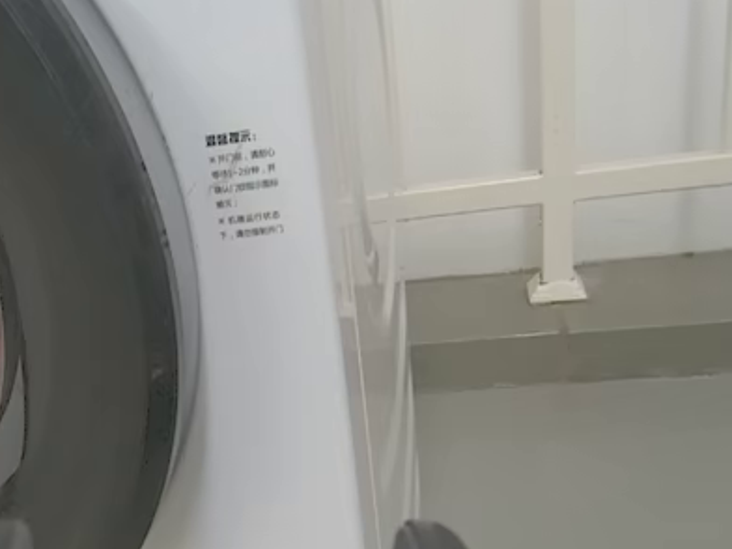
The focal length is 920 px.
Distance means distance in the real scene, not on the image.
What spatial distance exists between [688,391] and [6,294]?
3.129 feet

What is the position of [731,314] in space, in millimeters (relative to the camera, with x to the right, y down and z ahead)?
(424, 53, 1192)

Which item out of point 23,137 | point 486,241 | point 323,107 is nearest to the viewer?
point 23,137

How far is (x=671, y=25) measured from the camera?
120.2 centimetres

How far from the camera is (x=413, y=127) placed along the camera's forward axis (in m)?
1.217

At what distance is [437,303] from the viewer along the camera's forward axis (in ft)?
4.212

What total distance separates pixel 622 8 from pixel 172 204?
36.99 inches

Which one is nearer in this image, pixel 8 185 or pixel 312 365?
pixel 8 185

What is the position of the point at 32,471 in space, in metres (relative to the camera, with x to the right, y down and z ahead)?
(-0.156, 0.093, 0.411)

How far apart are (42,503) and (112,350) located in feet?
0.334

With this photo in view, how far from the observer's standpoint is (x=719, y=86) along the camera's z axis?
1.218 m

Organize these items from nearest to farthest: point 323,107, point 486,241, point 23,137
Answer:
point 23,137 → point 323,107 → point 486,241

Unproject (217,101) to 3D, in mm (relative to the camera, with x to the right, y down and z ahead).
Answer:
(-59, -69, 377)

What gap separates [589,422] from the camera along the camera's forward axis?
3.648ft

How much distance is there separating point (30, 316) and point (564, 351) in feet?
2.934

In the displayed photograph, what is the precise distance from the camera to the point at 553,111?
3.847ft

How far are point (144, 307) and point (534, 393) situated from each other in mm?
902

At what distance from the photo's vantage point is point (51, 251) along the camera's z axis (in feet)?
1.199

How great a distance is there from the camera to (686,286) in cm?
128.8

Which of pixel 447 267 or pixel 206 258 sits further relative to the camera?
pixel 447 267

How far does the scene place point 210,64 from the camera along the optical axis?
37.2 centimetres

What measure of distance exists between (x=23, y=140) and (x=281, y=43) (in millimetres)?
106

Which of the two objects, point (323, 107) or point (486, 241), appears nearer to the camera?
point (323, 107)
